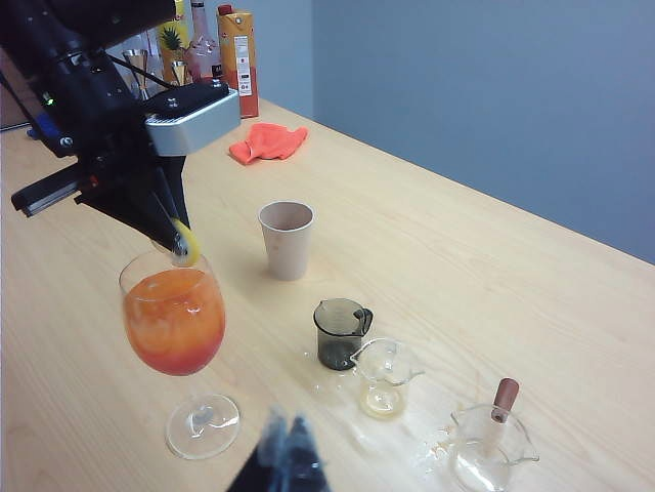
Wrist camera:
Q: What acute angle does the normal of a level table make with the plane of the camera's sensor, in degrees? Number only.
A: 36
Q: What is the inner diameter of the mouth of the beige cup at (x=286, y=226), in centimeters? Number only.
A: 6.8
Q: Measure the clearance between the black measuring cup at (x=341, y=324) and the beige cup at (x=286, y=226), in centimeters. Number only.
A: 10.6
